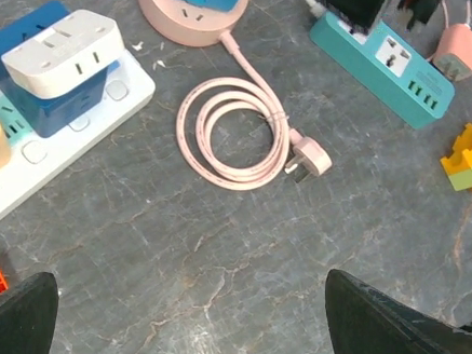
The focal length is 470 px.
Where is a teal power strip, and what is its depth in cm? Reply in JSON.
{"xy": [377, 56], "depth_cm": 46.0}
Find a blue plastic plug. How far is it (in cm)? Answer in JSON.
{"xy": [49, 114], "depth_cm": 31.5}
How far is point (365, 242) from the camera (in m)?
0.458
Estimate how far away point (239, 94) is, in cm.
42.4
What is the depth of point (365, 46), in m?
0.457
